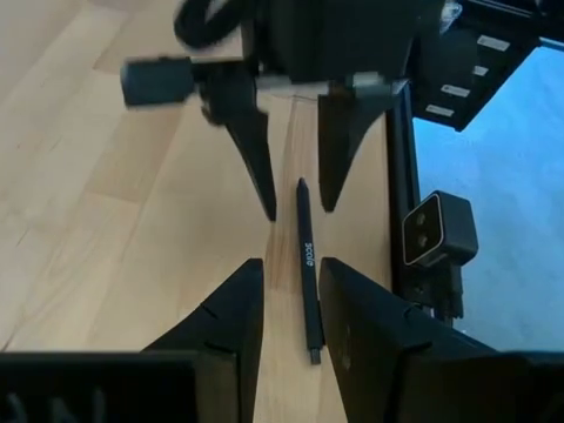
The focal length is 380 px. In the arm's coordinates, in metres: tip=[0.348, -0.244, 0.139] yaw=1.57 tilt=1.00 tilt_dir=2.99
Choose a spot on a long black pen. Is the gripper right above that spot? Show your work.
Long black pen: pixel (310, 269)
Going straight down, the gripper lands at: (216, 390)
Offset right in the picture: about 0.062 m
Offset up in the picture: about 0.082 m
Picture right, in the arm's axes = (cos(yaw), sin(yaw)) = (cos(1.57), sin(1.57)) = (0.001, 1.000)
Picture up, in the arm's axes = (-sin(yaw), cos(yaw)) = (-1.000, 0.001)
Move = offset right * picture right + offset up * picture up = 0.062 * (0.001, 1.000) + 0.082 * (-1.000, 0.001) = (-0.082, 0.062) m
Target = tip + move = (0.348, -0.244) + (-0.082, 0.062) = (0.266, -0.182) m
Length of the move = sqrt((-0.082)^2 + 0.062^2) = 0.103 m
Lined up (within 0.02 m)? 0.103 >= 0.02, so no
